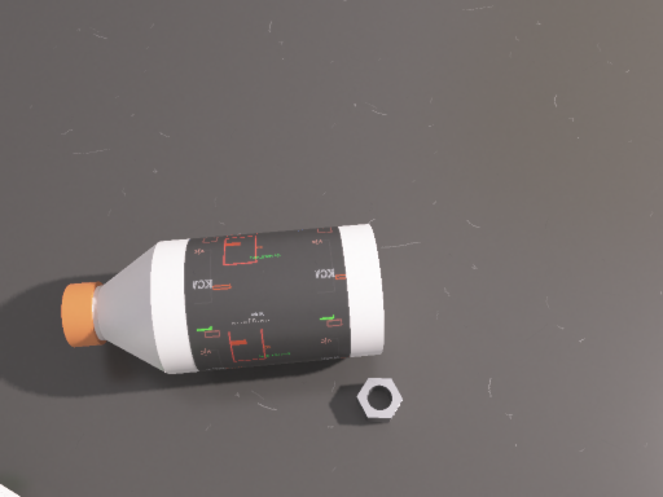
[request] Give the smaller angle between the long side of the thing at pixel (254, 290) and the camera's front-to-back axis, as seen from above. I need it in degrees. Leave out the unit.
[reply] 83
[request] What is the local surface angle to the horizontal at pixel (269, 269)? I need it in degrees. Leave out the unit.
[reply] 1
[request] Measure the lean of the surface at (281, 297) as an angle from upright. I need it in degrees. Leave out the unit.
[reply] 67
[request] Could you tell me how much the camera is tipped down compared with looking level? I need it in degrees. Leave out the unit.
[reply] 63
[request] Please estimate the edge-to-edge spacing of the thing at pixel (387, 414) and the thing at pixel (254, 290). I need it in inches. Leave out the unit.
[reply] 0.5
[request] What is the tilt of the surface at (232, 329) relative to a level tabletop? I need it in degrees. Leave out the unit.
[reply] 45
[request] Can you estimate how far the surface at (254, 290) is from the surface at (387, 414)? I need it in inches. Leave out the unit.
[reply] 3.6
